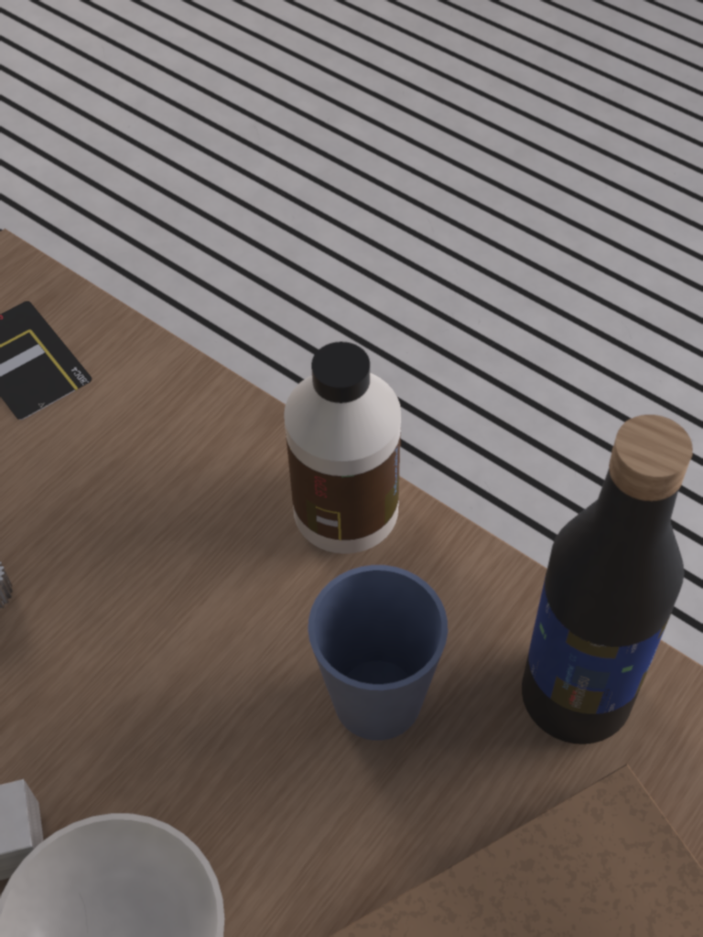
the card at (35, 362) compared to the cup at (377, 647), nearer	cup
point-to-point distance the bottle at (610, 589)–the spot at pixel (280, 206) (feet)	4.8
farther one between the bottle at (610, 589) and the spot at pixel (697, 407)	spot at pixel (697, 407)
